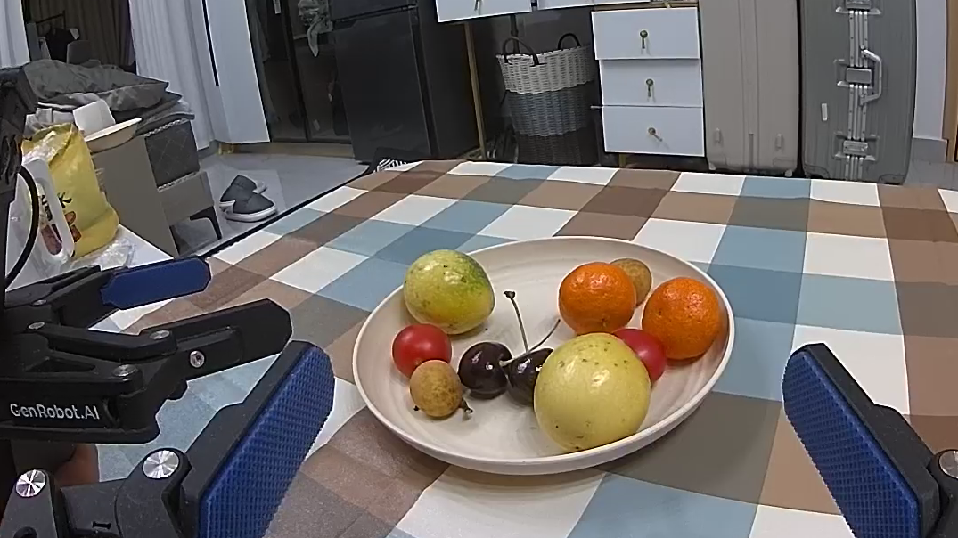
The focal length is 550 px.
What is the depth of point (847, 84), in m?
1.31
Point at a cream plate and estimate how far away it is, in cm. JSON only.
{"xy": [500, 438], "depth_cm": 22.3}
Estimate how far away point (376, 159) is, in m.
2.28
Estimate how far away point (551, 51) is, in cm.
198.4
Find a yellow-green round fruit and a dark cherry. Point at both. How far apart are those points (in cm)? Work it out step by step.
Yellow-green round fruit: pixel (594, 387), depth ≈ 19.5 cm
Dark cherry: pixel (480, 366), depth ≈ 24.3 cm
Difference across the image ≈ 5.0 cm
Depth difference = 24.3 - 19.5 = 4.8 cm
Straight-line distance = √(difference across the image² + depth difference²) = √(5.0² + 4.8²) = 6.9 cm
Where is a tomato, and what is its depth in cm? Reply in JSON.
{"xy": [421, 342], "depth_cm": 25.8}
